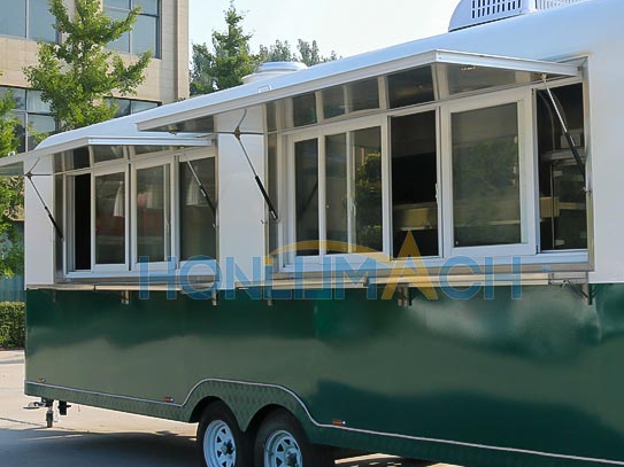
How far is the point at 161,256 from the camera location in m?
9.21

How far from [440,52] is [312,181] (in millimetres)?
2330

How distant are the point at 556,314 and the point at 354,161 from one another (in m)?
2.04

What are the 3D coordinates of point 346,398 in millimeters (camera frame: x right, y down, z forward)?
(220, 1048, 7051)

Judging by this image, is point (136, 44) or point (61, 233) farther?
point (136, 44)

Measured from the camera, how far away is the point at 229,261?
27.1 ft

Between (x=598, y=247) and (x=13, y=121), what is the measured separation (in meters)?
21.9

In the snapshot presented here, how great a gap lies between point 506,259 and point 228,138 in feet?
9.50

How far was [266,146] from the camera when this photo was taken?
7.90 m

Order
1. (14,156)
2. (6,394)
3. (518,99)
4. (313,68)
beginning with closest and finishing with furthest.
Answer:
(518,99) → (313,68) → (14,156) → (6,394)

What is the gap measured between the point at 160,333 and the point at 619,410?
4405mm

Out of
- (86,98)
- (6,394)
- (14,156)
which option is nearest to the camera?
(14,156)

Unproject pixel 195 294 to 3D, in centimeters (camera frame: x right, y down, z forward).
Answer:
(-86, 46, 850)

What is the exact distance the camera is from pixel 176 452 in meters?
10.6

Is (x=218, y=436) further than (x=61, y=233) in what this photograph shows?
No

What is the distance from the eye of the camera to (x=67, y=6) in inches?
1173

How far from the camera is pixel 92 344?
9.83m

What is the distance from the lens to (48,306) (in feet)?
34.5

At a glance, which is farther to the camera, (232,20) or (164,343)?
(232,20)

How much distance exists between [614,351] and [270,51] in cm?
7227

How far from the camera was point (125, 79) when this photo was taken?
25.4 m

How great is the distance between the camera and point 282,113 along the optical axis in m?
7.36

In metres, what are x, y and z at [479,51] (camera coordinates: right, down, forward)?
(1.00, -1.10, 6.59)
